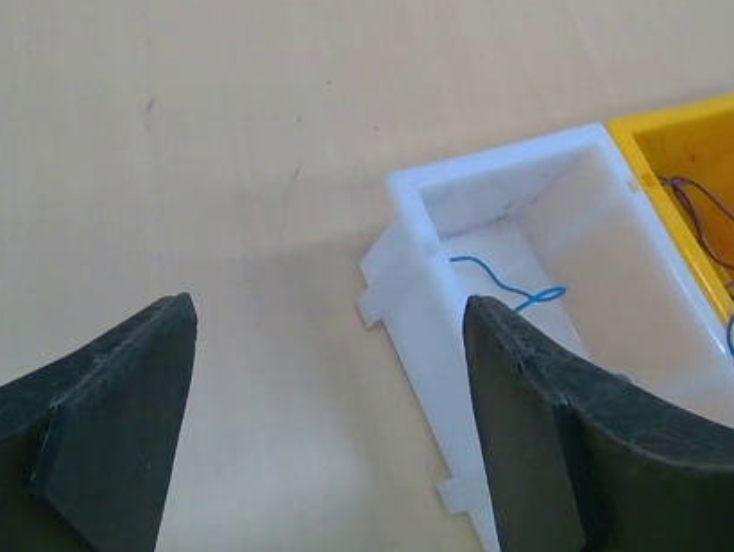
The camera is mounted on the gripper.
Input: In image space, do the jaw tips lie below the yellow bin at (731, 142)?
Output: Yes.
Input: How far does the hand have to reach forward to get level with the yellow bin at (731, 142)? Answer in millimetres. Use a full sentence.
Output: The axial distance from the jaws to the yellow bin at (731, 142) is 200 millimetres.
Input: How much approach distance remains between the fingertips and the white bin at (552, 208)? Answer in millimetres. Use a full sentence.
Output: The forward distance from the fingertips along the gripper's pointing direction to the white bin at (552, 208) is 151 millimetres.
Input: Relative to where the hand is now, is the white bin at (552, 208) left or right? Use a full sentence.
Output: To line up with the white bin at (552, 208), the gripper must shift right.
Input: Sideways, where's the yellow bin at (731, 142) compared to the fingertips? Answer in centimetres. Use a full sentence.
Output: The left/right gap between the gripper fingers and the yellow bin at (731, 142) measures 21.5 centimetres right.
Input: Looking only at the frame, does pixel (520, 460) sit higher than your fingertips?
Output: No.
